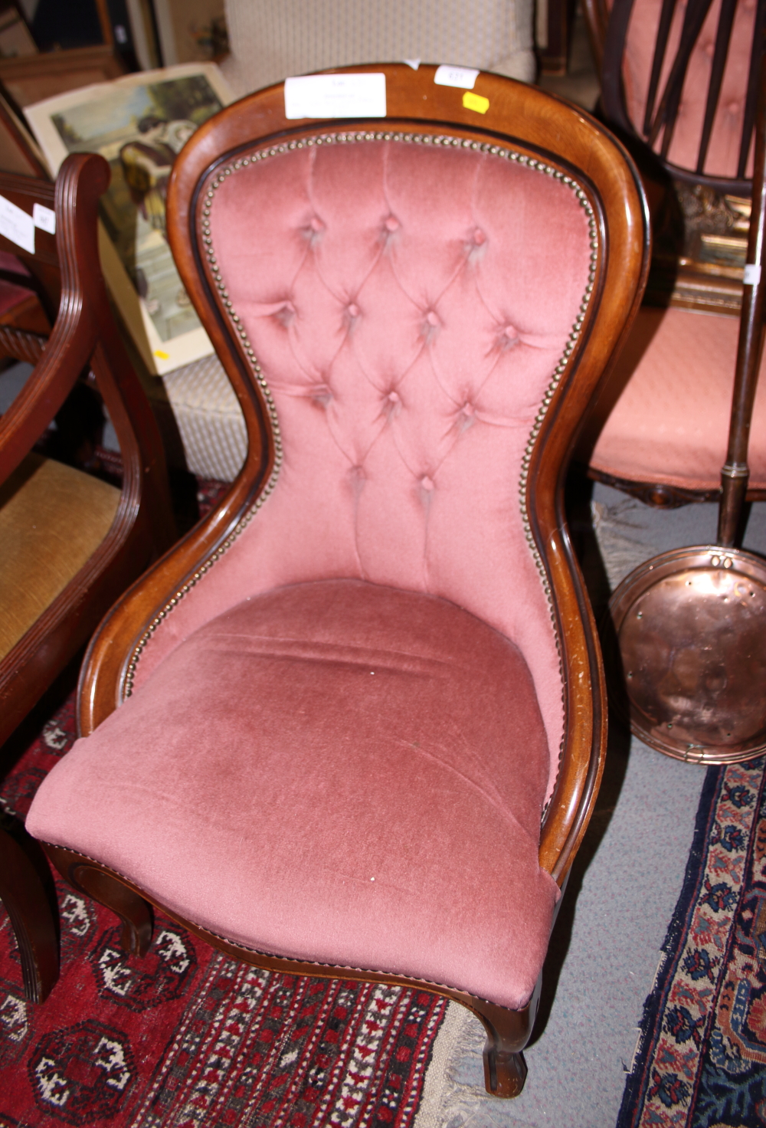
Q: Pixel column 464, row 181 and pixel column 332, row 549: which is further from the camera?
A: Comparing pixel column 464, row 181 with pixel column 332, row 549, the object at greater depth is pixel column 332, row 549.
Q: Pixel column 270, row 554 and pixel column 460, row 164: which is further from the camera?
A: Comparing pixel column 270, row 554 with pixel column 460, row 164, the object at greater depth is pixel column 270, row 554.
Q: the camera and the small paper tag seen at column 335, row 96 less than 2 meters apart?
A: yes
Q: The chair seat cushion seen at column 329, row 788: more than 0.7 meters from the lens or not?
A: yes
